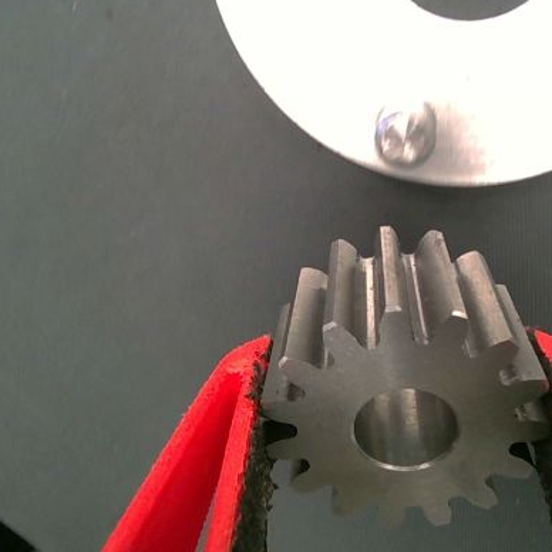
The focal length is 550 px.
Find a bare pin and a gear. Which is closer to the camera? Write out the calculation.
Bare pin: at (403, 135), depth ≈ 15.2 cm
Gear: at (403, 416), depth ≈ 8.9 cm
Comparison: 8.9 < 15.2
Answer: gear
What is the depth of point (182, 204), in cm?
17.1
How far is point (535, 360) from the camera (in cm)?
7.9
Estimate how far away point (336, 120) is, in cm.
15.2
